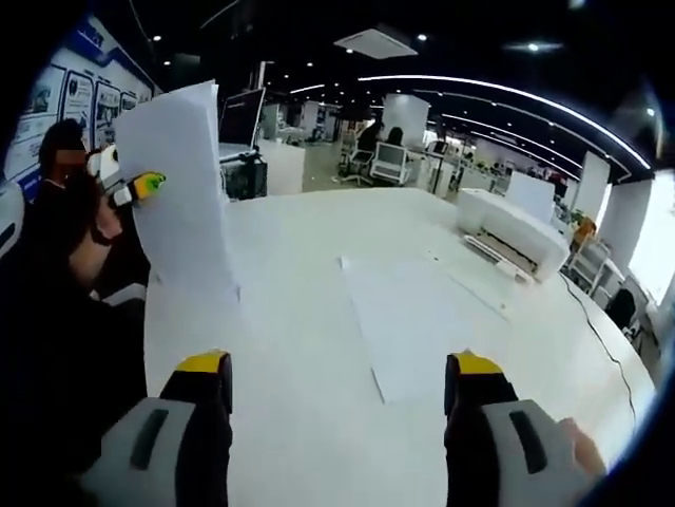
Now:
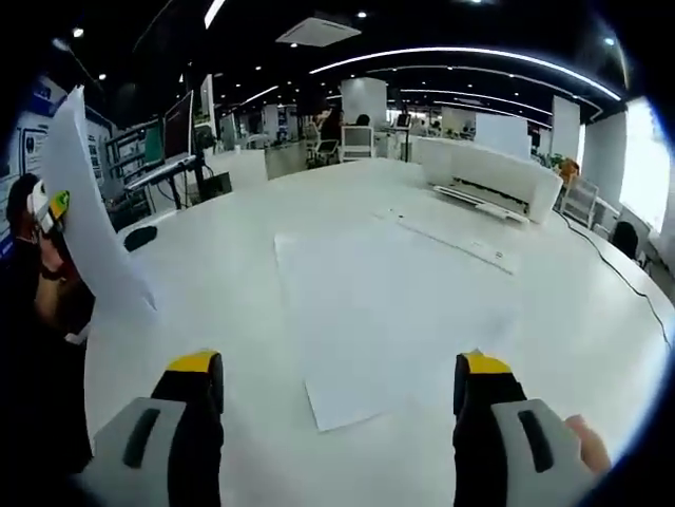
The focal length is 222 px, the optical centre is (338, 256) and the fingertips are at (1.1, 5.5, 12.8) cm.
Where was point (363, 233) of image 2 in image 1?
[406, 268]
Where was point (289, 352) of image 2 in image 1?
[361, 348]
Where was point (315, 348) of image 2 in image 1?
[378, 348]
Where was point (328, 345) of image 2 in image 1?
[387, 348]
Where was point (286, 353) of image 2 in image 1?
[359, 349]
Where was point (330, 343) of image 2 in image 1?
[388, 347]
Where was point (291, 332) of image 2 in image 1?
[361, 335]
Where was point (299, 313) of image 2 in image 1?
[365, 322]
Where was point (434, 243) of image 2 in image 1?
[457, 287]
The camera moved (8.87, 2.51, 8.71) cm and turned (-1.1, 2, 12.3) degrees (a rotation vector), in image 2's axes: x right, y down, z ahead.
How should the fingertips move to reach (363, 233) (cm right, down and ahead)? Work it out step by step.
Match in image 1: (406, 268)
Lens distortion: too large to triangulate
Depth by eye ≈ 36.2 cm
Right of the camera = (x − centre x) × depth / focal length = (363 − 338) × 36.2 / 222 = 4.1 cm
Down from the camera = (y − centre y) × depth / focal length = (233 − 256) × 36.2 / 222 = -3.8 cm
Offset = (right, down, depth) − fingertips = (4.1, -3.8, 36.2) − (1.1, 5.5, 12.8) = (3.0, -9.3, 23.4) cm
Between the fingers? no
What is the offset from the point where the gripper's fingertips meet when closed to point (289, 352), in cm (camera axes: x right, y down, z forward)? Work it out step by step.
Match in image 1: (361, 348)
Lens distortion: too large to triangulate
Depth by eye ≈ 18.4 cm
Right of the camera ≈ -4.4 cm
Down from the camera ≈ 8.6 cm
Offset = (right, down, depth) − fingertips = (-4.4, 8.6, 18.4) − (1.1, 5.5, 12.8) = (-5.5, 3.1, 5.6) cm
Between the fingers? no
